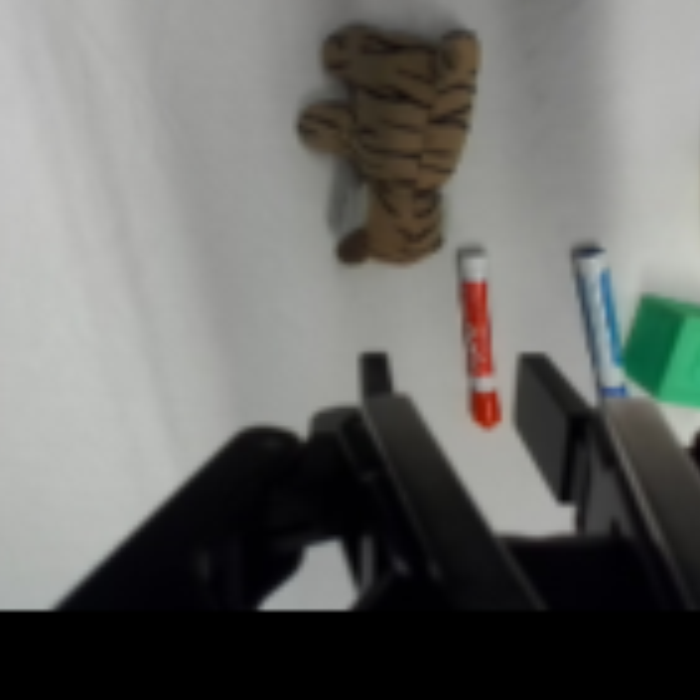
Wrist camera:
(1) Compute the depth of the surface at x=662, y=206 in camera coordinates. Use inches. Roughly is fine. Tell me briefly.
Solution: Somewhere near 15 inches.
(2) Which is farther away in this picture, the surface at x=419, y=186 or the surface at x=687, y=196? Answer in a sentence.
Solution: The surface at x=687, y=196 is further.
(3) Which object, the surface at x=156, y=17 or the surface at x=47, y=513, has more distance to the camera? Answer in a sentence.
Solution: The more distant is the surface at x=47, y=513.
(4) Tell me how far into the scene the surface at x=563, y=171 sits, measured from the camera. Use inches. Roughly is fine. Tell me briefly.
Solution: Maybe 15 inches.
